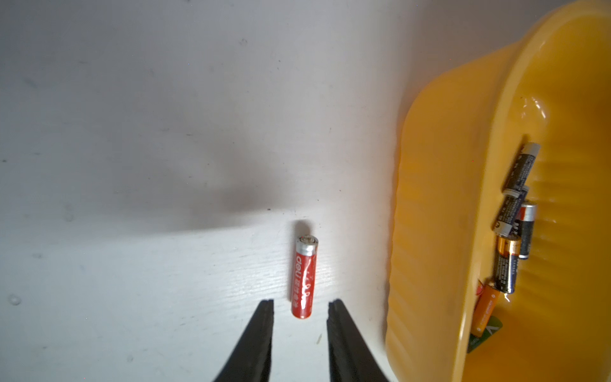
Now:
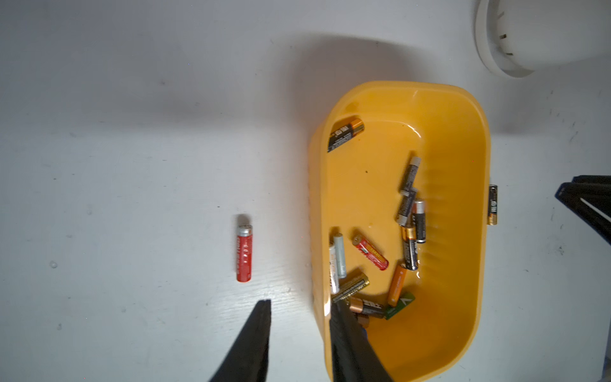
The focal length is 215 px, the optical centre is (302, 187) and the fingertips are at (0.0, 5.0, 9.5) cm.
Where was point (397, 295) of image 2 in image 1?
[485, 324]
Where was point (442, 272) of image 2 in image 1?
[550, 297]
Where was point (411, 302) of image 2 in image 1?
[497, 330]
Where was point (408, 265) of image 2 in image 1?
[502, 287]
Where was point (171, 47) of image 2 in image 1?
out of view
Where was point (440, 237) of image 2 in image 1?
[550, 253]
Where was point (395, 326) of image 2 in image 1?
[477, 361]
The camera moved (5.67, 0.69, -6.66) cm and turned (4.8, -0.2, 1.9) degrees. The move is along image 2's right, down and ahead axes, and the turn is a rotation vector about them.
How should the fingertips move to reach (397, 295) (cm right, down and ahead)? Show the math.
Match in image 1: (485, 324)
Lens distortion: small
With the camera's turn undone = (485, 324) rotated by (-4.8, 0.2, -1.9) degrees = (502, 345)
Disparity in x = 502 - 397 = 105 px
Pixels from centre = 502 - 302 = 200 px
Depth = (focal length * move right - pixels from centre * move ahead) / disparity = (215 * 5.67 - 200 * (-6.66)) / 105 = (1219.05 - (-1332)) / 105 = 2551.05 / 105 = 24.3 cm
Right of the camera ~ 10.8 cm
Down from the camera ~ 11.5 cm
From the fingertips = (right, down, depth) - fingertips = (10.8, 11.5, 24.3) - (0.0, 5.0, 9.5) = (10.8, 6.5, 14.8) cm
Would the fingertips close on that exact spot? no
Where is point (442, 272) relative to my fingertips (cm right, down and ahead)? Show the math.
Match in image 1: (550, 297)
Lens distortion: small
With the camera's turn undone = (550, 297) rotated by (-4.8, 0.2, -1.9) degrees = (567, 312)
Disparity in x = 567 - 442 = 125 px
Pixels from centre = 567 - 302 = 265 px
Depth = (focal length * move right - pixels from centre * move ahead) / disparity = (215 * 5.67 - 265 * (-6.66)) / 125 = (1219.05 - (-1764.9)) / 125 = 2983.95 / 125 = 23.9 cm
Right of the camera ~ 15.7 cm
Down from the camera ~ 8.8 cm
From the fingertips = (right, down, depth) - fingertips = (15.7, 8.8, 23.9) - (0.0, 5.0, 9.5) = (15.7, 3.8, 14.4) cm
Would the fingertips close on that exact spot? no
